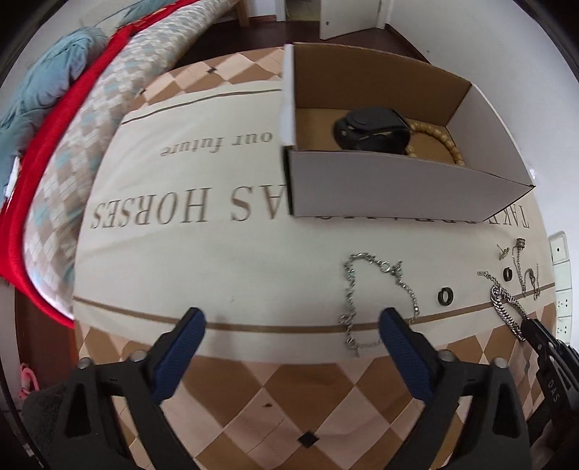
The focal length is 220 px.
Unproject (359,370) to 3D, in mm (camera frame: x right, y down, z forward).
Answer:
(44, 80, 123)

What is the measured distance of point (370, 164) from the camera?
91 millimetres

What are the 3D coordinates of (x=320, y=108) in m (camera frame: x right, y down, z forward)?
(0.027, -0.130, 0.181)

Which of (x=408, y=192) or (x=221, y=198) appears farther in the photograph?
(x=221, y=198)

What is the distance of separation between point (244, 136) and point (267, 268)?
118 millimetres

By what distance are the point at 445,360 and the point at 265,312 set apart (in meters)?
0.106

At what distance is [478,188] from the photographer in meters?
0.096

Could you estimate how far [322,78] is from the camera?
0.148 meters

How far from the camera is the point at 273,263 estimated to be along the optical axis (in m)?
0.144

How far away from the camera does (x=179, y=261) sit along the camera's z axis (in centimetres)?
14.6

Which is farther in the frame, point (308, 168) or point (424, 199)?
point (424, 199)

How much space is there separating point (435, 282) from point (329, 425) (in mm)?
125

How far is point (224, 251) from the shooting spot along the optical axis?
14.8cm

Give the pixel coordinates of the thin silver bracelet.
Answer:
(376, 300)

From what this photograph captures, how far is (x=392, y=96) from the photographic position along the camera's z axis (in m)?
0.158

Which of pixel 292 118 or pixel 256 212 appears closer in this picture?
pixel 292 118

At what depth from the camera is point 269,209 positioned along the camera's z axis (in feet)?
0.508
